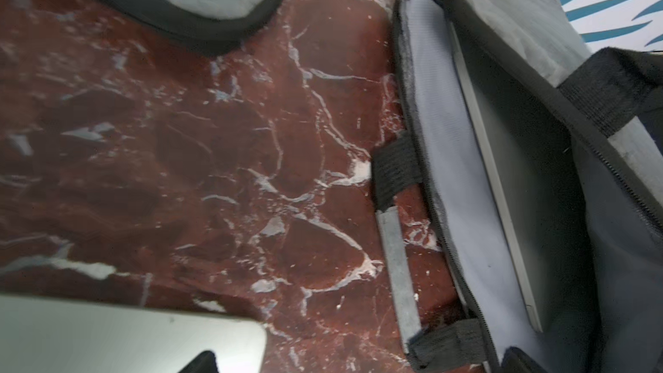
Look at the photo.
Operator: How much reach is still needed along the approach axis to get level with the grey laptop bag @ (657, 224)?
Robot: approx. 2.9 in
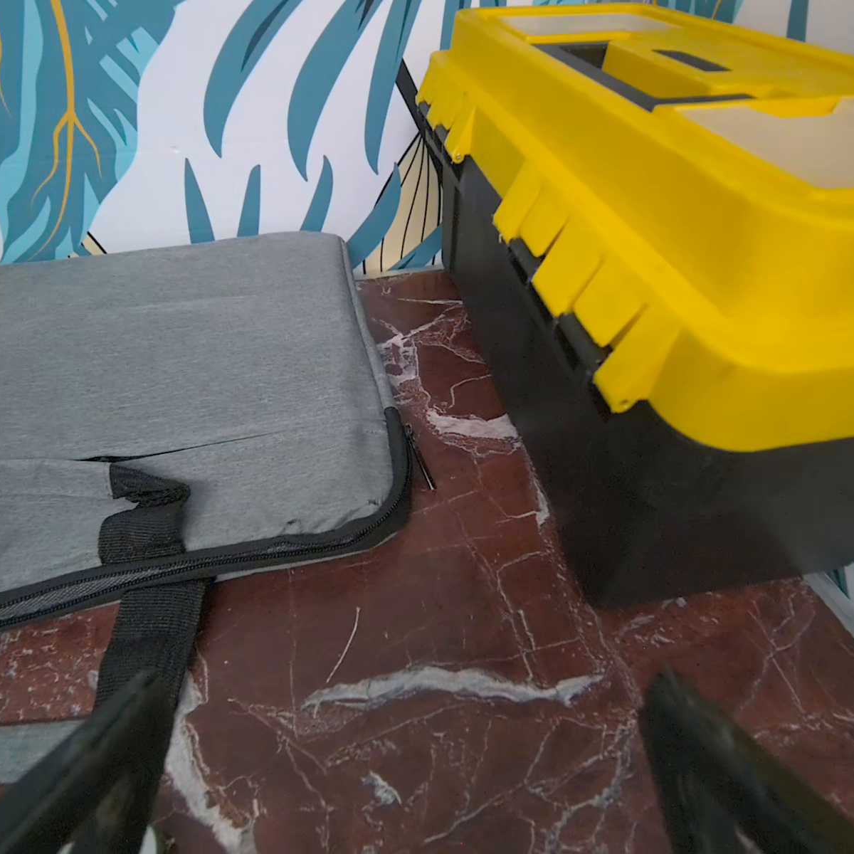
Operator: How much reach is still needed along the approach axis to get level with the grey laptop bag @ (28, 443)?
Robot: approx. 6.9 in
